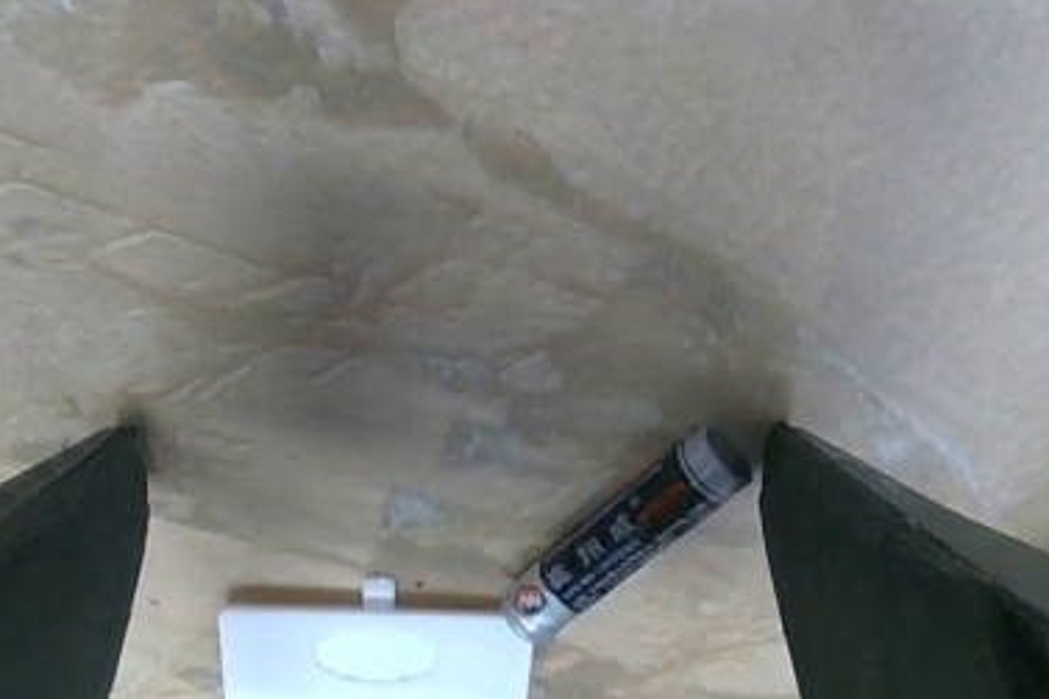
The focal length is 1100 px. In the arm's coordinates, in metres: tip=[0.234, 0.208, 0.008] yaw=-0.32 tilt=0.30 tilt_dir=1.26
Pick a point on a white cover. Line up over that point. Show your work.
White cover: at (374, 680)
Where the gripper would land: (451, 445)
Offset right in the image ≈ -0.013 m
Offset up in the image ≈ -0.052 m
Image right, in the arm's axes = (cos(yaw), sin(yaw)) = (cos(-0.32), sin(-0.32)) = (0.949, -0.315)
Image up, in the arm's axes = (-sin(yaw), cos(yaw)) = (0.315, 0.949)
Move = offset right * image right + offset up * image up = -0.013 * (0.949, -0.315) + (-0.052) * (0.315, 0.949) = (-0.029, -0.045) m
Target = tip + move = (0.234, 0.208) + (-0.029, -0.045) = (0.205, 0.163) m
Length of the move = sqrt((-0.029)^2 + (-0.045)^2) = 0.054 m
Lined up to begin with (within 0.02 m)? 0.054 >= 0.02, so no
